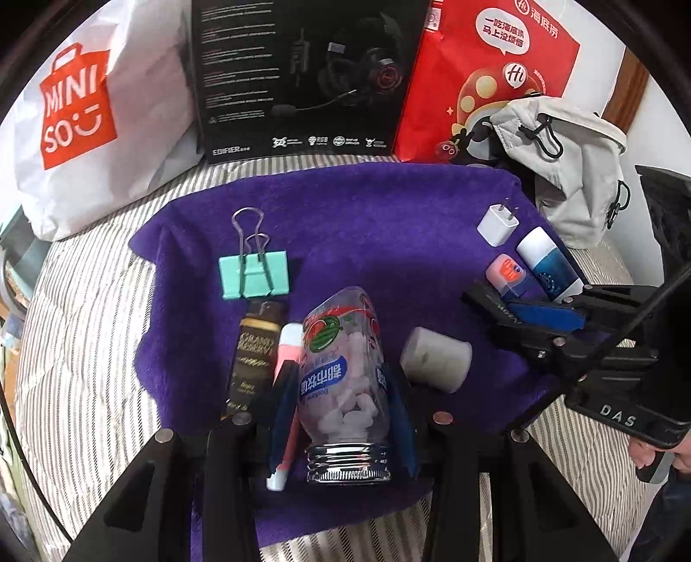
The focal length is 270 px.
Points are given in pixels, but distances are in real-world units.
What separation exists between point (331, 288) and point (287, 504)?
12.8cm

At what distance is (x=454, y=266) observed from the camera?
0.191m

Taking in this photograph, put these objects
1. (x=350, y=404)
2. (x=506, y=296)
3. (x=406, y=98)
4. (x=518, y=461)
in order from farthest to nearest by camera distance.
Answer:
(x=406, y=98) > (x=506, y=296) > (x=350, y=404) > (x=518, y=461)

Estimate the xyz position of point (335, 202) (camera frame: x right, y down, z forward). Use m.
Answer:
(-0.005, -0.076, 0.197)

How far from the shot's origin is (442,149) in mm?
251

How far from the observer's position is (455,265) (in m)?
0.192

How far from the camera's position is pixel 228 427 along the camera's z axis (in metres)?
0.070

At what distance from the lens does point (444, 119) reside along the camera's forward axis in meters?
0.219

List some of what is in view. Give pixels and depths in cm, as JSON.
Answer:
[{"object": "candy bottle", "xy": [341, 368], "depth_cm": 9.5}]

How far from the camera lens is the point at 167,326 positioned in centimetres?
11.2

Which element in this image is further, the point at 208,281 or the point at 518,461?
the point at 208,281

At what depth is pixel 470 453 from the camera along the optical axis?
59mm

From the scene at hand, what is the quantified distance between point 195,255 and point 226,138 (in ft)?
0.487

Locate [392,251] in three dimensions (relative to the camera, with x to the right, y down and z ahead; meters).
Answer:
(0.037, -0.035, 0.190)

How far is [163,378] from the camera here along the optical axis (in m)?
0.097

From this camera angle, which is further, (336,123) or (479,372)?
(336,123)

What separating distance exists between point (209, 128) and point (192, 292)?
17.8 centimetres

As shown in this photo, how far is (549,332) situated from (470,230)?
0.133 metres
